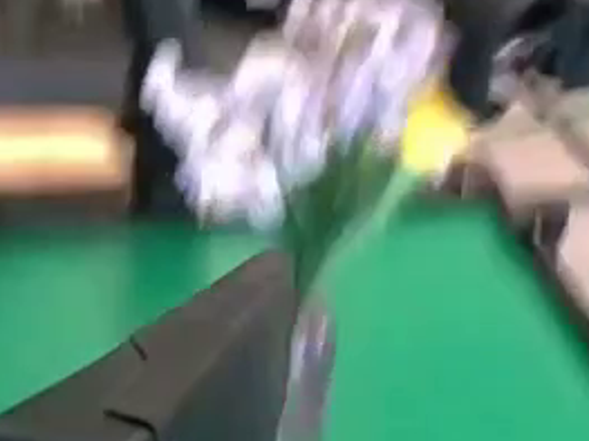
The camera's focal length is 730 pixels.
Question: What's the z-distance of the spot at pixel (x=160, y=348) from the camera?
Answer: The depth is 7.5 cm.

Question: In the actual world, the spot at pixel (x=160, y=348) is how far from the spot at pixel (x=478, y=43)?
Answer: Looks like 27.5 cm.

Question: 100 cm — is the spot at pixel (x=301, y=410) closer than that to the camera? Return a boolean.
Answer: true

